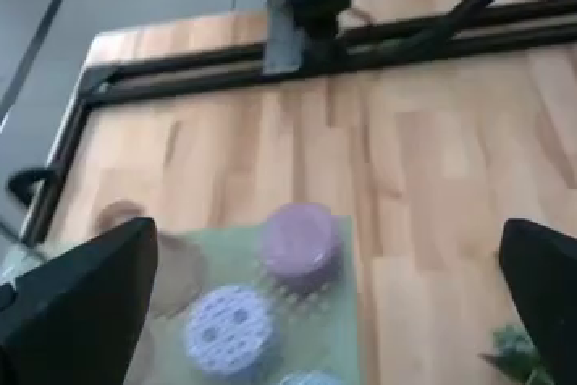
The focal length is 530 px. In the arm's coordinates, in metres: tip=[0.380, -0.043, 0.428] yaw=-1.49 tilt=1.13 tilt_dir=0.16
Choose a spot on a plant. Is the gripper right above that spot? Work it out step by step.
Plant: pixel (514, 359)
Spot straight below the gripper: below the picture
Gap right in the picture ≈ 0.119 m
Gap up in the picture ≈ 0.120 m
Picture right, in the arm's axes = (cos(yaw), sin(yaw)) = (cos(-1.49), sin(-1.49)) = (0.081, -0.997)
Picture up, in the arm's axes = (-sin(yaw), cos(yaw)) = (0.997, 0.081)
Move = gap right × picture right + gap up × picture up = 0.119 × (0.081, -0.997) + 0.120 × (0.997, 0.081) = (0.129, -0.109) m
Goal = tip + move = (0.380, -0.043) + (0.129, -0.109) = (0.509, -0.152) m
Length of the move = √(0.129² + (-0.109)²) = 0.169 m
Lined up (within 0.02 m)? 0.169 ≥ 0.02, so no
